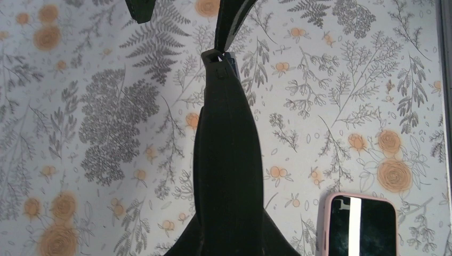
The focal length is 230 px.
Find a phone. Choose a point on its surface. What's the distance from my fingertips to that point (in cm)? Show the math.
Where the fingertips would meet: at (231, 210), depth: about 9.5 cm
Phone: at (360, 234), depth: about 24.6 cm
Ahead = object depth - fingertip depth = 24.6 - 9.5 = 15.1 cm
Right of the fingertips: about 14.2 cm
Down from the fingertips: about 8.1 cm
Straight-line distance = sqrt(ahead^2 + right^2 + down^2) = sqrt(15.1^2 + 14.2^2 + 8.1^2) = 22.3 cm
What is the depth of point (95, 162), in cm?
28.6
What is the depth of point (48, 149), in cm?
29.2
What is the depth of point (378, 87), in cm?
29.6
